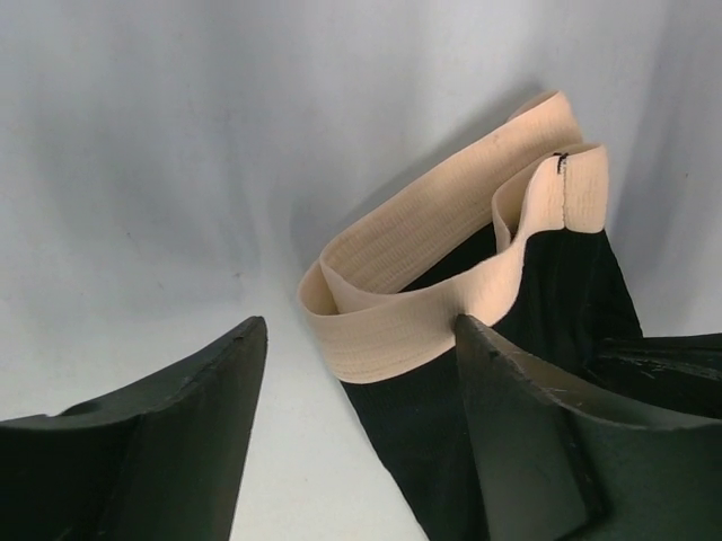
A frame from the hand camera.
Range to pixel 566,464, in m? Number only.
0.068

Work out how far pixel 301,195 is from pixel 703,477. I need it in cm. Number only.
13.5

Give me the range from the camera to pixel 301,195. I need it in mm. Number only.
157

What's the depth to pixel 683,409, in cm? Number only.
17.6

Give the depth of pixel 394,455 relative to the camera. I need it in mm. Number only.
198

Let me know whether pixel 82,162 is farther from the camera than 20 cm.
Nope

